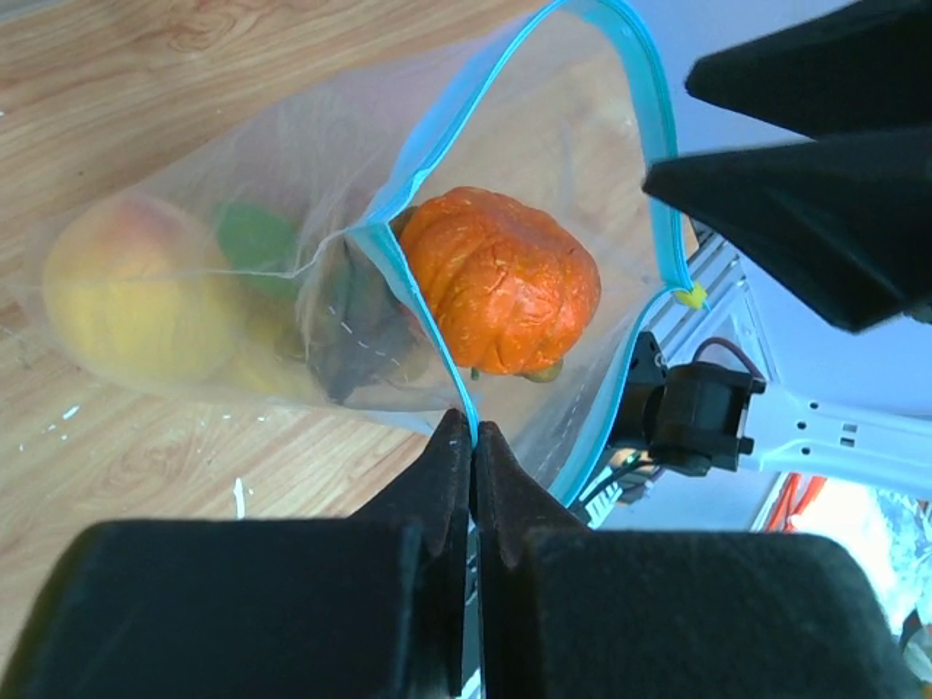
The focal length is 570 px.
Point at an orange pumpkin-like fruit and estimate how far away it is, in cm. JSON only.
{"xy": [510, 284], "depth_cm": 18.8}
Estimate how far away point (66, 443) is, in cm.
29.8
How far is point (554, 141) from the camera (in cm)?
51.8
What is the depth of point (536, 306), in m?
0.19
